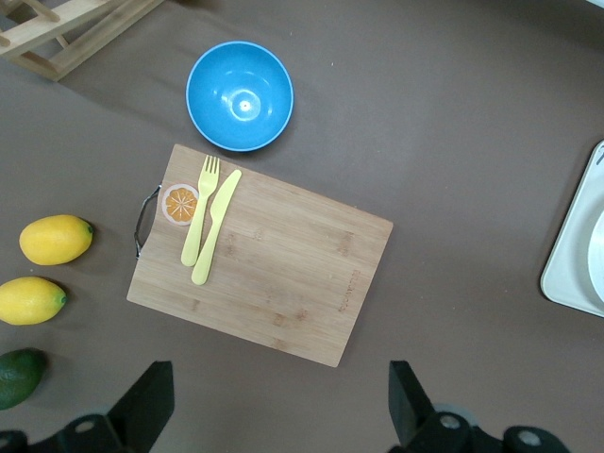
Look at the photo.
Q1. Estimate depth: the yellow lemons located at x=56, y=239.
A1. Roughly 47.6 cm.

Q2. Estimate depth: the bamboo cutting board located at x=275, y=277.
A2. Roughly 53.6 cm.

Q3. Estimate depth: the spot at pixel x=126, y=162.
A3. Roughly 51.7 cm.

